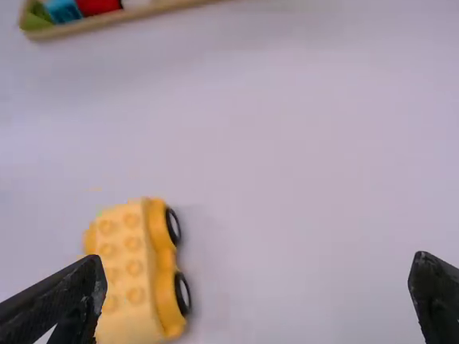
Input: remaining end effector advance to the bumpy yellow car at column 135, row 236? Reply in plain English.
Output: Looking down the gripper's axis, the fingertips are behind the bumpy yellow car at column 135, row 236 by 8.5 cm.
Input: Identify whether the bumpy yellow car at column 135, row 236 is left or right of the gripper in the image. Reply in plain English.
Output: To reach the bumpy yellow car at column 135, row 236, the hand has to go left.
